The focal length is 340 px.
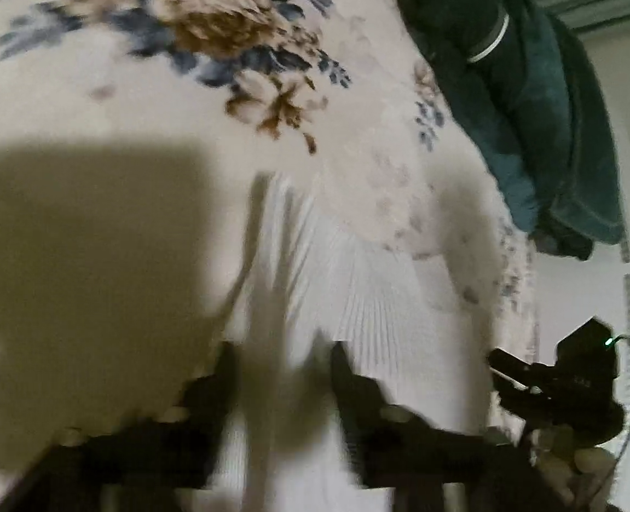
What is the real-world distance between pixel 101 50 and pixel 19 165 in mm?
67

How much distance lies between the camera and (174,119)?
135 millimetres

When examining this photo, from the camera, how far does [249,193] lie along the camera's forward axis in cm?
16.1

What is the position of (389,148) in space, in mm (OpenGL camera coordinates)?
(64, 90, -267)

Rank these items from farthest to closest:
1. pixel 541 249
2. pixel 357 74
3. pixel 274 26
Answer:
pixel 541 249
pixel 357 74
pixel 274 26

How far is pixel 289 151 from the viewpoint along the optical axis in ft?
0.60

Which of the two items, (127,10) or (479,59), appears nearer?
(127,10)

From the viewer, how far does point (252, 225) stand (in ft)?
0.53

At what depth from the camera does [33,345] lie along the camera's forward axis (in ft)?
0.27

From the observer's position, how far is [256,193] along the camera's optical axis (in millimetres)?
164

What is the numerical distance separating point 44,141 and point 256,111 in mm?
112

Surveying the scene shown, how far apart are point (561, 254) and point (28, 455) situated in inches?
45.31

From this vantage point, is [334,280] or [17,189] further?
[334,280]

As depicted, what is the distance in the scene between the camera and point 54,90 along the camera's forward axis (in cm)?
9.4

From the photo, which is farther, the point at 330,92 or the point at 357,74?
the point at 357,74

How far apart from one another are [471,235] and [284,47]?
31.1 centimetres

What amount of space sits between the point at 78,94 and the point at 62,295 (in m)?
0.08

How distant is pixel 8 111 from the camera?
79mm

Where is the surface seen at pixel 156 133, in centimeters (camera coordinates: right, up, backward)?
(-6.8, 5.4, -12.8)

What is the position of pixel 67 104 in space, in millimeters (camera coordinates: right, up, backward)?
(-99, 63, -99)

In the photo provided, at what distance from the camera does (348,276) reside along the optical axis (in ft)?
0.64

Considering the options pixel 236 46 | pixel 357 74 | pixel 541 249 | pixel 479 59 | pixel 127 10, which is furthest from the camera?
pixel 541 249

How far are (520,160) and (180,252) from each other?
0.57m
